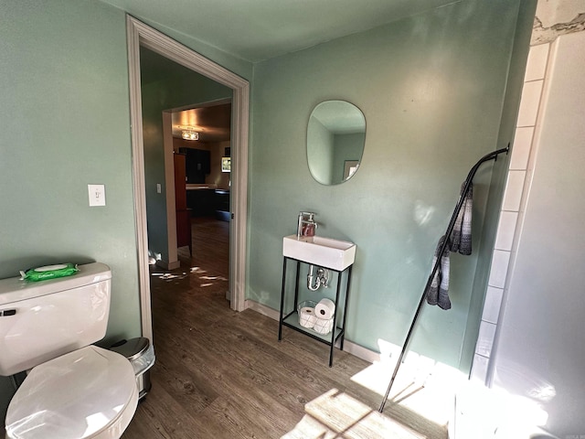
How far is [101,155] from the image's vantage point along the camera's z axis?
4.32ft

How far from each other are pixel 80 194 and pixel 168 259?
2.25m

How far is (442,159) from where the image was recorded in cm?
143

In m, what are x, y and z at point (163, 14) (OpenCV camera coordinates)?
(-0.74, -1.18, 1.40)

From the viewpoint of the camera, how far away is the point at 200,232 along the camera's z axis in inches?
214

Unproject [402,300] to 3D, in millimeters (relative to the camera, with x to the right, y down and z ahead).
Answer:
(741, 544, 1640)

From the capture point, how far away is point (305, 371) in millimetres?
1676

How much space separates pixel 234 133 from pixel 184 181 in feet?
6.03

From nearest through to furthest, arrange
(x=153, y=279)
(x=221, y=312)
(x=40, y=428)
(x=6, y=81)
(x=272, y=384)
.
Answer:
(x=40, y=428) → (x=6, y=81) → (x=272, y=384) → (x=221, y=312) → (x=153, y=279)

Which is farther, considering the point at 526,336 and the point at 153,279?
the point at 153,279

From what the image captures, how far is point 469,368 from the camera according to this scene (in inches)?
52.6

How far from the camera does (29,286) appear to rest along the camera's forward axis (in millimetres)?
1018

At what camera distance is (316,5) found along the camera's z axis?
4.35ft

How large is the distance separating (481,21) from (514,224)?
1.12 metres

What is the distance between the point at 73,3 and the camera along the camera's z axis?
1163 millimetres

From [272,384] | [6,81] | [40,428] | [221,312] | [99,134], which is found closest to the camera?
[40,428]

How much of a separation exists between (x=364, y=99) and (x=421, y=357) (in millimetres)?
1757

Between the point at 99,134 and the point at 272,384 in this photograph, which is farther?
the point at 272,384

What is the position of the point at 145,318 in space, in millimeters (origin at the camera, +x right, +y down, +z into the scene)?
(-953, 644, 1582)

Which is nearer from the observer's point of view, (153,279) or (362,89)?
(362,89)

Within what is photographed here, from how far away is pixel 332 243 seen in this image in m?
1.83

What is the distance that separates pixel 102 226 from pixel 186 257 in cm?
261

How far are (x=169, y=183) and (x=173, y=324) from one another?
178cm
